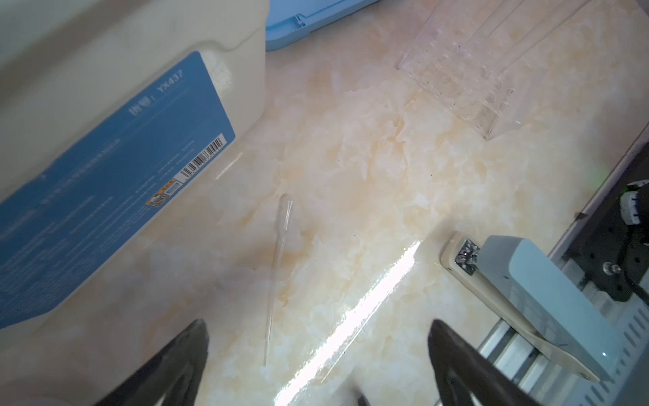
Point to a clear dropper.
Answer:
(281, 242)

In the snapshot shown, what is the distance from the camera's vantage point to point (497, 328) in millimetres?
224

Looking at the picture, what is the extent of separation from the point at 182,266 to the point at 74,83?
0.158 meters

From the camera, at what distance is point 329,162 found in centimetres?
22.9

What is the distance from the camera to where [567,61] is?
290 millimetres

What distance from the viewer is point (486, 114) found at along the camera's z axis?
261 millimetres

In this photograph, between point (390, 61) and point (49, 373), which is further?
point (390, 61)

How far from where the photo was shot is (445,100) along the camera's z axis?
25.7 centimetres

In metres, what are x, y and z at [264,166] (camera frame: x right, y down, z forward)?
(-0.050, -0.032, 0.221)

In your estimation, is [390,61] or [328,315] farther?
[390,61]

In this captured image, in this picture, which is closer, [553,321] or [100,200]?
[100,200]

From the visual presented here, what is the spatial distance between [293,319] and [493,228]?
223mm

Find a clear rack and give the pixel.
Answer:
(463, 59)

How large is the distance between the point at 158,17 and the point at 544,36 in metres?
0.432

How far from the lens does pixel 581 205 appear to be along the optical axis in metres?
0.259

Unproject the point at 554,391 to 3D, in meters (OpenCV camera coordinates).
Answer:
(0.231, 0.170, 0.219)

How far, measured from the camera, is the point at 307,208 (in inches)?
8.63

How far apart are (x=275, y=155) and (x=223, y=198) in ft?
0.205

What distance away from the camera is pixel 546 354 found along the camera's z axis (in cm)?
21.9
